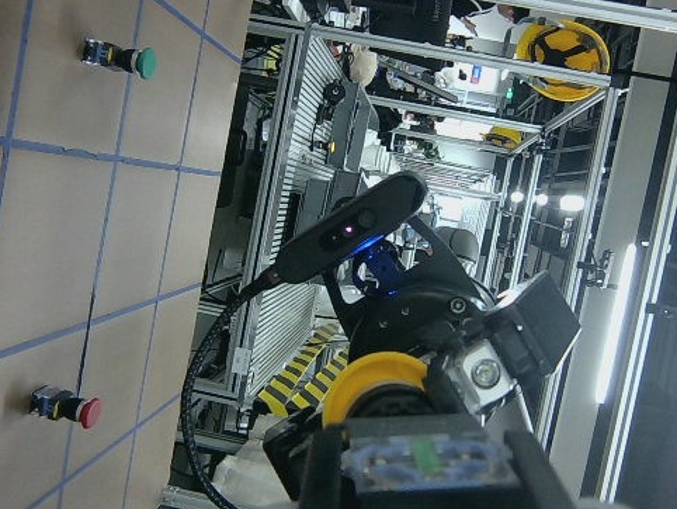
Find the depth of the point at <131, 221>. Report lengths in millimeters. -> 1019 millimeters.
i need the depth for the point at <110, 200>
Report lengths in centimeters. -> 94.1 centimeters.
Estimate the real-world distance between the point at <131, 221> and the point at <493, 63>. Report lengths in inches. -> 46.7 inches.
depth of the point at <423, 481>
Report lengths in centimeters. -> 12.6 centimeters.
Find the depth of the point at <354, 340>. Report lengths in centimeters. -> 30.1 centimeters.
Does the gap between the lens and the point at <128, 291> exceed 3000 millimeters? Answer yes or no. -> No.
